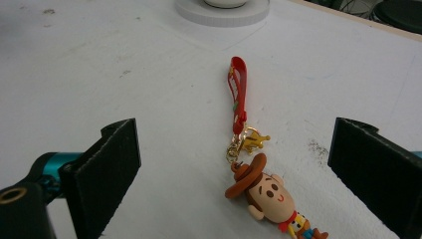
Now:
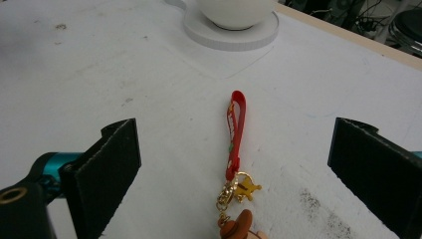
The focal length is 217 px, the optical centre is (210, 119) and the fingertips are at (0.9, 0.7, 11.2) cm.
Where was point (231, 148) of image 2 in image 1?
[236, 106]
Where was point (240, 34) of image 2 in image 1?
[233, 11]
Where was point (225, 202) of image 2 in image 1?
[235, 153]
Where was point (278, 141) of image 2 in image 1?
[280, 101]
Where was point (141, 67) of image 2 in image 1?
[137, 43]
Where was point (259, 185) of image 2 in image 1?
[267, 136]
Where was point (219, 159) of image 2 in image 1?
[224, 119]
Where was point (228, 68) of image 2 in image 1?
[224, 41]
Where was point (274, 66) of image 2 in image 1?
[269, 38]
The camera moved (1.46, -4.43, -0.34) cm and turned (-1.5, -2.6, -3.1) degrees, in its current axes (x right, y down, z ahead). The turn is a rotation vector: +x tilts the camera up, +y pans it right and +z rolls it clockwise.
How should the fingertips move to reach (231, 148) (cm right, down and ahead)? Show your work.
Match in image 1: (236, 106)
Lens distortion: small
Without the rotation = (236, 106) rotated by (1.5, 2.6, 3.1) degrees = (247, 102)
Disparity in y = 102 - 148 = -46 px
Pixels from centre = 102 - 119 = -17 px
Depth = (focal length * move down - pixels from centre * move ahead) / disparity = (217 * (-4.43) - (-17) * (-0.34)) / (-46) = (-961.31 - 5.78) / (-46) = -967.09 / (-46) = 21.0 cm
Right of the camera = (x - centre x) * depth / focal length = (231 - 210) * 21.0 / 217 = 2.0 cm
Down from the camera = (y - centre y) * depth / focal length = (148 - 119) * 21.0 / 217 = 2.8 cm
Offset = (right, down, depth) - fingertips = (2.0, 2.8, 21.0) - (0.9, 0.7, 11.2) = (1.1, 2.1, 9.8) cm
Between the fingers? no
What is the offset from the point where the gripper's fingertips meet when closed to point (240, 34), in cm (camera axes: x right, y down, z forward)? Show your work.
Match in image 1: (233, 11)
Lens distortion: small
Without the rotation = (233, 11) rotated by (1.5, 2.6, 3.1) degrees = (249, 5)
Disparity in y = 5 - 34 = -29 px
Pixels from centre = 5 - 119 = -114 px
Depth = (focal length * move down - pixels from centre * move ahead) / disparity = (217 * (-4.43) - (-114) * (-0.34)) / (-29) = (-961.31 - 38.76) / (-29) = -1000.07 / (-29) = 34.5 cm
Right of the camera = (x - centre x) * depth / focal length = (240 - 210) * 34.5 / 217 = 4.8 cm
Down from the camera = (y - centre y) * depth / focal length = (34 - 119) * 34.5 / 217 = -13.5 cm
Offset = (right, down, depth) - fingertips = (4.8, -13.5, 34.5) - (0.9, 0.7, 11.2) = (3.9, -14.2, 23.3) cm
Between the fingers? no
